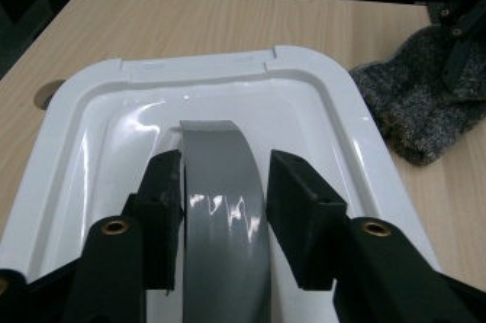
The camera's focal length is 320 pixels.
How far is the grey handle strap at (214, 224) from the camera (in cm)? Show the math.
True span ≈ 2.2 cm
Edges: (186, 225), (266, 223)
Apparent span = sqrt((266 - 186)^2 + (225 - 223)^2) = 80 px
Depth = focal length * true span / apparent span = 320 * 2.2 / 80 = 8.8 cm
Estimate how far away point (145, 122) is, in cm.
17.5
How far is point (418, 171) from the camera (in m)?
0.280
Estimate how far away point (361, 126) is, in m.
0.143
